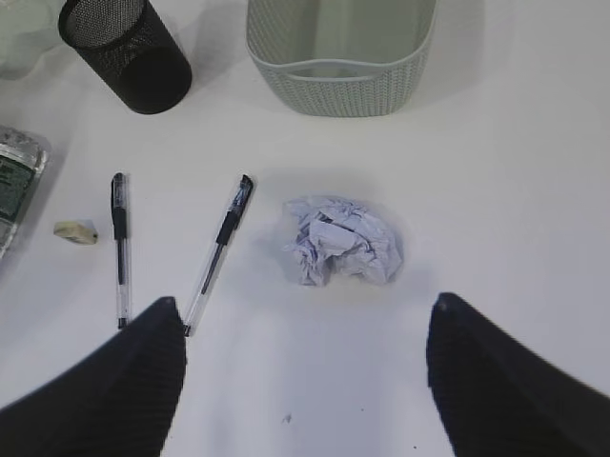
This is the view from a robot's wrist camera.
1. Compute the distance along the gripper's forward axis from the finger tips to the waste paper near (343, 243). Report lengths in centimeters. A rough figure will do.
21
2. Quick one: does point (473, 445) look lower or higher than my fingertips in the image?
Lower
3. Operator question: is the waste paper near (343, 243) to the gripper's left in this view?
No
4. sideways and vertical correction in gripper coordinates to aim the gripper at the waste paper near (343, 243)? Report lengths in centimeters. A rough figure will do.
4 right, 10 down
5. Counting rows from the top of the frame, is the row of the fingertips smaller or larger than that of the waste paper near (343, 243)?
Larger
